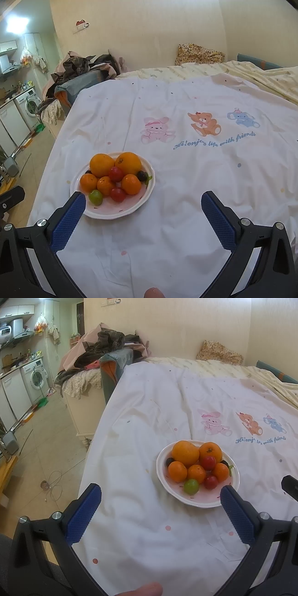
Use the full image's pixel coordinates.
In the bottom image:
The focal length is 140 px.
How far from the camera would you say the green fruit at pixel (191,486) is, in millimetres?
261 mm
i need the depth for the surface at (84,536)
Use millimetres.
208 mm
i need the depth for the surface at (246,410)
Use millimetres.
508 mm
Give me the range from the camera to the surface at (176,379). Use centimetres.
66.9 cm
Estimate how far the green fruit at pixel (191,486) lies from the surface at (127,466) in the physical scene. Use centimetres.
13.9 cm
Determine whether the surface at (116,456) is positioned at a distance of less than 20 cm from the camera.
no
